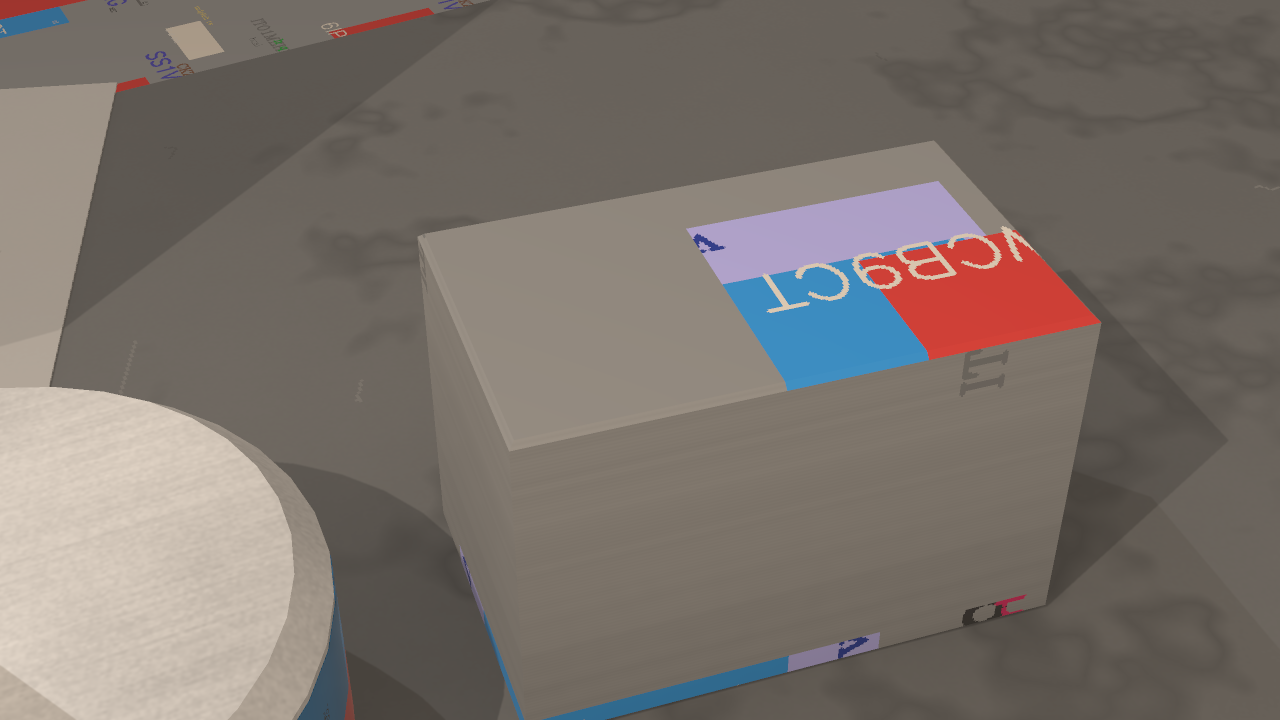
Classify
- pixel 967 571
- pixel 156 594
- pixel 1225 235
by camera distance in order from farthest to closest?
pixel 1225 235
pixel 967 571
pixel 156 594

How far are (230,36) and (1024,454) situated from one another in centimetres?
192.6

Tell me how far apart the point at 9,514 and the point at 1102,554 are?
0.148 metres

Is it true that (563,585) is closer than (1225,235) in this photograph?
Yes

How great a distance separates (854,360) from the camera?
20.6cm

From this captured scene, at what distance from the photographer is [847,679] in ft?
0.764

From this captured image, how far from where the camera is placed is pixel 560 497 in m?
0.201

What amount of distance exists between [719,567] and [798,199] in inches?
2.01

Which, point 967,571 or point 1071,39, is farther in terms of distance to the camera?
point 1071,39

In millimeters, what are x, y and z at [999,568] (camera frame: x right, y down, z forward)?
(48, 28, 235)

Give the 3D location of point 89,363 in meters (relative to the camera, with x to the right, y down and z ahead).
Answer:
(-0.090, 0.001, 0.287)

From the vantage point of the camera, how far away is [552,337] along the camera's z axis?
8.24 inches

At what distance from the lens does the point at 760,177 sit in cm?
23.7

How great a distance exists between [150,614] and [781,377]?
0.075 m

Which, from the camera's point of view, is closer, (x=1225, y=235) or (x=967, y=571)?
(x=967, y=571)

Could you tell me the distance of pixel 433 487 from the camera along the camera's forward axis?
26.3 cm

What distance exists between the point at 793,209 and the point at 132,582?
95 mm

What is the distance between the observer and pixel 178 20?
206.7cm

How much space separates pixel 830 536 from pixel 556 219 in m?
0.054

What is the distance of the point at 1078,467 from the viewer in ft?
0.874

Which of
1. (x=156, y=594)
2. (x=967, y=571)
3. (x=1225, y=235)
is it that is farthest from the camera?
(x=1225, y=235)

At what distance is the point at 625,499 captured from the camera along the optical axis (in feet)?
0.670

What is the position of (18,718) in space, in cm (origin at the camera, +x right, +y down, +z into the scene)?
(-6.4, 3.7, 18.2)
